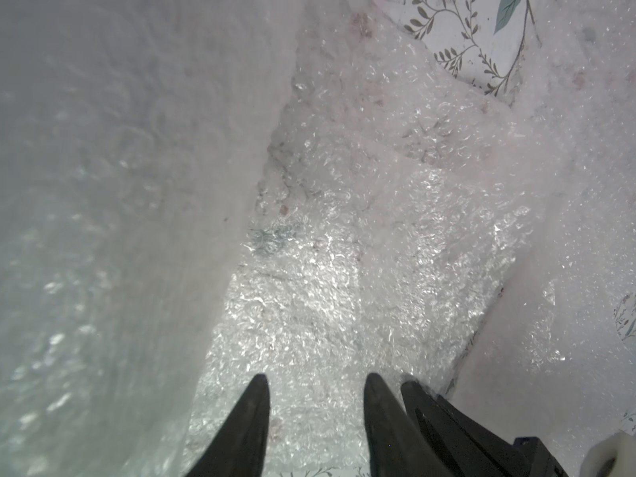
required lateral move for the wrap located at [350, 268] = right
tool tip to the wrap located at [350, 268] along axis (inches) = 3.3
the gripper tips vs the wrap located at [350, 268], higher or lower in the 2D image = lower
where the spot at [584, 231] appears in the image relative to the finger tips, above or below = above
